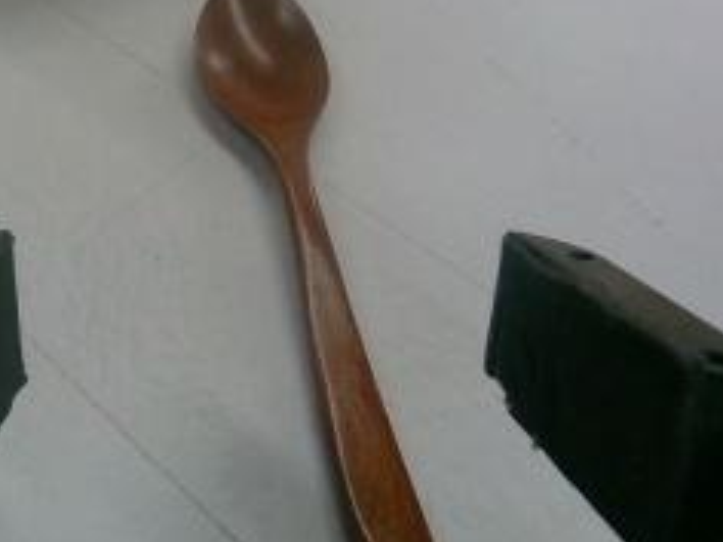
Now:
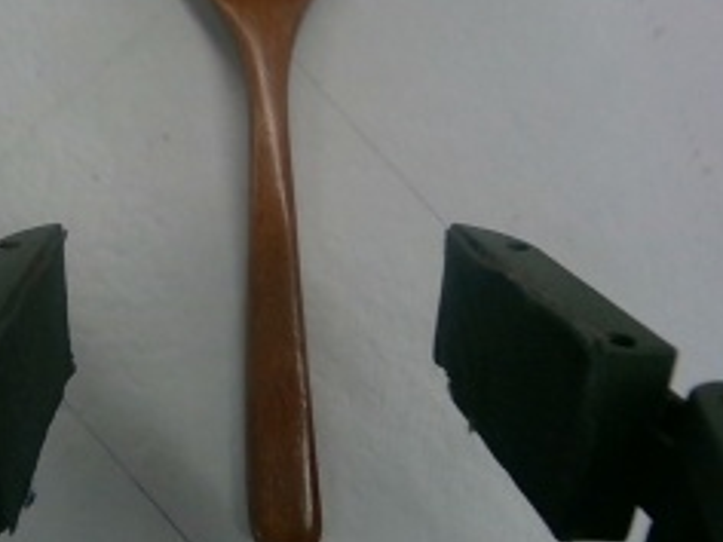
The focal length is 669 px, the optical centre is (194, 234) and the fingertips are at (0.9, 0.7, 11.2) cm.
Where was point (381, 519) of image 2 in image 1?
out of view
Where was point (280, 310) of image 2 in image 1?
[342, 333]
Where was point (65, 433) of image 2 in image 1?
[144, 481]
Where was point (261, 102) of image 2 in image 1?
[287, 183]
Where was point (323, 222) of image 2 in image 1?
[359, 279]
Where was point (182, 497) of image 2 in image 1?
out of view
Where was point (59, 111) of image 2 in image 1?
[123, 215]
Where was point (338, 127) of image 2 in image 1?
[354, 211]
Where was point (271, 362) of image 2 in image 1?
[342, 382]
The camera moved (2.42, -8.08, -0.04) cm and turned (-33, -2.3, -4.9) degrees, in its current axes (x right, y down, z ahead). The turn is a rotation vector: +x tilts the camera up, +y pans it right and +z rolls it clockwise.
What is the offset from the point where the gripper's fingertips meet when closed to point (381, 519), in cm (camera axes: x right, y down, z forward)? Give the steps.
Match in image 1: out of view, so can't triangulate
Depth by eye: about 15.5 cm
Right of the camera = (x - centre x) * depth / focal length = (381 - 194) * 15.5 / 669 = 4.3 cm
Down from the camera = (y - centre y) * depth / focal length = (519 - 234) * 15.5 / 669 = 6.6 cm
From the fingertips = (right, down, depth) - fingertips = (4.3, 6.6, 15.5) - (0.9, 0.7, 11.2) = (3.4, 5.9, 4.3) cm
Would closing now pinch that exact spot? no
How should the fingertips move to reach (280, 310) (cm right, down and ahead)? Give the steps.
Match in image 1: (342, 333)
Lens distortion: small
Without the rotation = (342, 333) rotated by (33, 2.3, 4.9) degrees = (393, -57)
Parallax in y = -57 - 310 = -367 px
Pixels from centre = -57 - 234 = -291 px
Depth = (focal length * move down - pixels from centre * move ahead) / parallax = (669 * (-8.08) - (-291) * (-0.04)) / (-367) = (-5405.52 - 11.64) / (-367) = -5417.16 / (-367) = 14.8 cm
Right of the camera = (x - centre x) * depth / focal length = (280 - 194) * 14.8 / 669 = 1.9 cm
Down from the camera = (y - centre y) * depth / focal length = (310 - 234) * 14.8 / 669 = 1.7 cm
From the fingertips = (right, down, depth) - fingertips = (1.9, 1.7, 14.8) - (0.9, 0.7, 11.2) = (1.0, 1.0, 3.6) cm
Would closing now pinch that exact spot? no
